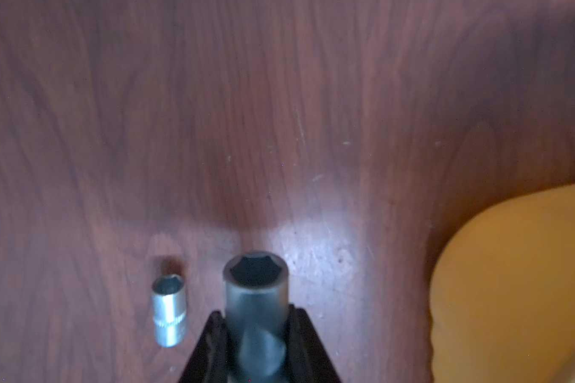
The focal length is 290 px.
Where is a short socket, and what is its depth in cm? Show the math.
Pixel: (169, 311)
Opposite edges: (153, 311), (186, 310)
Size in pixels = √((186 - 153)² + (311 - 310)²) = 33 px
Actual size ≈ 1.4 cm
Depth = focal length · actual size / size in pixels = 290 · 1.4 / 33 = 12.3 cm
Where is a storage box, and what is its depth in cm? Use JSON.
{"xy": [519, 268], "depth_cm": 8.7}
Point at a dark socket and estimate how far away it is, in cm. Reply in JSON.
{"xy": [258, 287], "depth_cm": 7.7}
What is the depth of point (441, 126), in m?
0.116
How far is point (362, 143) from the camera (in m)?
0.118
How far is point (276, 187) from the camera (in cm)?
12.1
